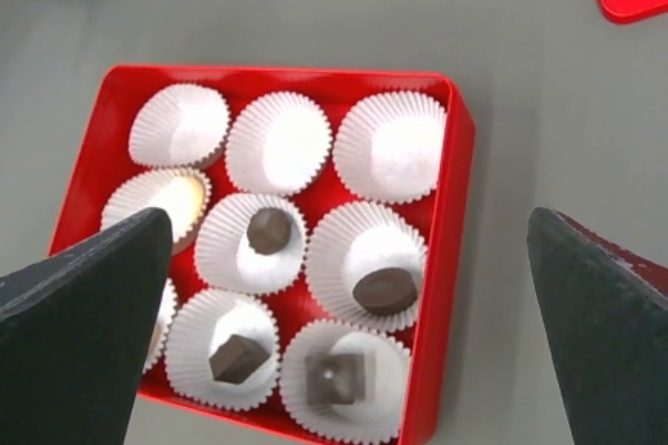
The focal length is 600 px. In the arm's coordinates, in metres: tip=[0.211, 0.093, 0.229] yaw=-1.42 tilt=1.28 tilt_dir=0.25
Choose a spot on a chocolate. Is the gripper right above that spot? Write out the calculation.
Chocolate: at (242, 355)
Spot straight below the gripper: (479, 313)
Offset right in the picture ≈ -0.137 m
Offset up in the picture ≈ -0.022 m
Picture right, in the arm's axes = (cos(yaw), sin(yaw)) = (cos(-1.42), sin(-1.42)) = (0.150, -0.989)
Picture up, in the arm's axes = (-sin(yaw), cos(yaw)) = (0.989, 0.150)
Move = offset right * picture right + offset up * picture up = -0.137 * (0.150, -0.989) + (-0.022) * (0.989, 0.150) = (-0.042, 0.132) m
Goal = tip + move = (0.211, 0.093) + (-0.042, 0.132) = (0.169, 0.225) m
Length of the move = sqrt((-0.042)^2 + 0.132^2) = 0.139 m
Lined up (within 0.02 m)? 0.139 >= 0.02, so no
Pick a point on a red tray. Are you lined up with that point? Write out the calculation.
Red tray: at (103, 168)
Spot straight below the gripper: (479, 313)
Offset right in the picture ≈ -0.245 m
Offset up in the picture ≈ 0.101 m
Picture right, in the arm's axes = (cos(yaw), sin(yaw)) = (cos(-1.42), sin(-1.42)) = (0.150, -0.989)
Picture up, in the arm's axes = (-sin(yaw), cos(yaw)) = (0.989, 0.150)
Move = offset right * picture right + offset up * picture up = -0.245 * (0.150, -0.989) + 0.101 * (0.989, 0.150) = (0.063, 0.257) m
Goal = tip + move = (0.211, 0.093) + (0.063, 0.257) = (0.274, 0.350) m
Length of the move = sqrt(0.063^2 + 0.257^2) = 0.265 m
Lined up (within 0.02 m)? 0.265 >= 0.02, so no
